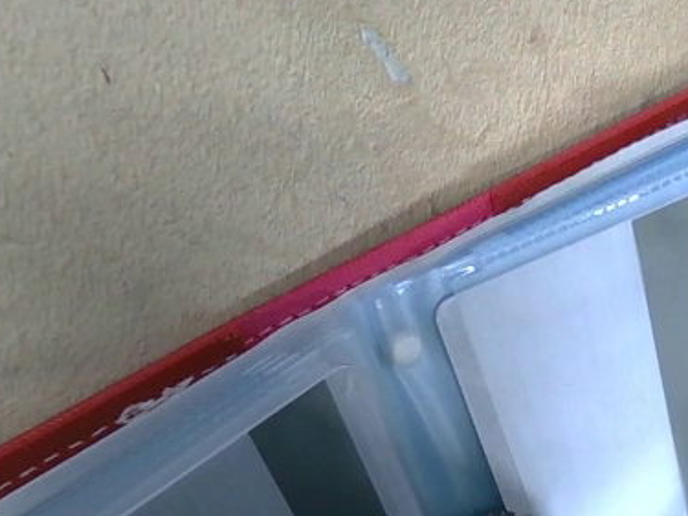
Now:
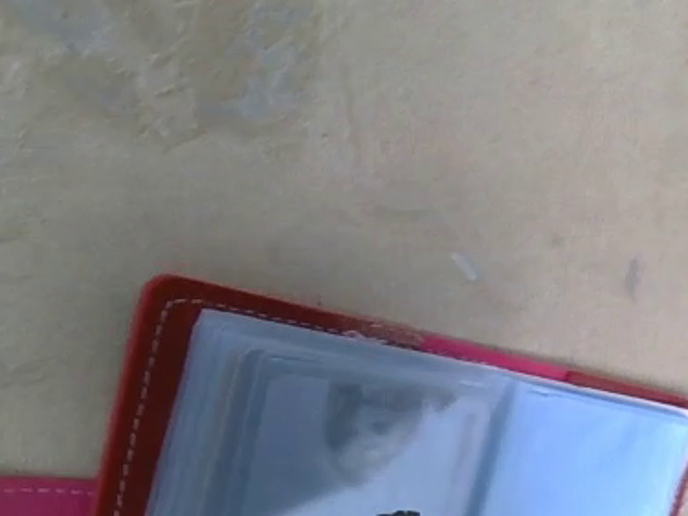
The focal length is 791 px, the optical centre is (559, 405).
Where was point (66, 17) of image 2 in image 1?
out of view
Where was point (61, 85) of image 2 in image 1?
out of view
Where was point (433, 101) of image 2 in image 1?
out of view
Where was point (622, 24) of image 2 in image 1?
out of view
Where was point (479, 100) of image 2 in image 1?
out of view
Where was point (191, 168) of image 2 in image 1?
out of view
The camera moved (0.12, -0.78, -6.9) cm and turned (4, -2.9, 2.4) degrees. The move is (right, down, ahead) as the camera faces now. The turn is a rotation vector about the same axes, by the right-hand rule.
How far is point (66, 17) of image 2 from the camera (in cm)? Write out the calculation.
In image 1: out of view, so can't triangulate
Estimated depth ≈ 12.6 cm
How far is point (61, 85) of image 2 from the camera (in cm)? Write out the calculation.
In image 1: out of view, so can't triangulate
Estimated depth ≈ 12.8 cm
